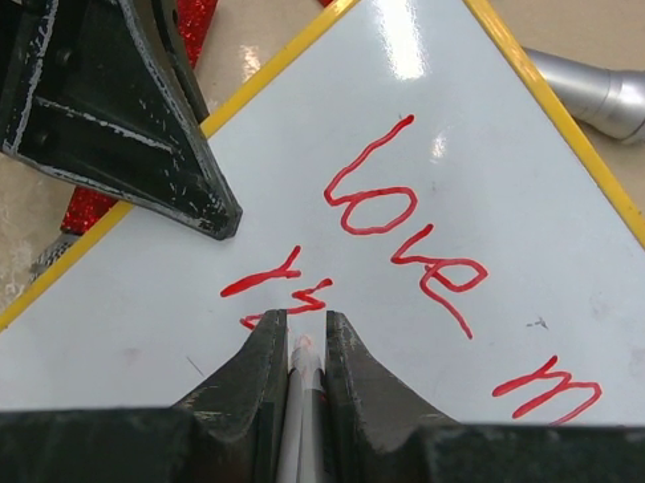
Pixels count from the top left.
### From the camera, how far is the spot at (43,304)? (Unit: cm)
approximately 21.8 cm

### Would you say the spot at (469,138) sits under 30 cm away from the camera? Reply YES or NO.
YES

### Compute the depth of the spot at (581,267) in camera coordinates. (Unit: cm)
approximately 18.9 cm

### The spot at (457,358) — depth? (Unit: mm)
approximately 202 mm

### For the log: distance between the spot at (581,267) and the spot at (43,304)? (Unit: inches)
approximately 8.5 in

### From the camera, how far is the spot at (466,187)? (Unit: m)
approximately 0.188 m

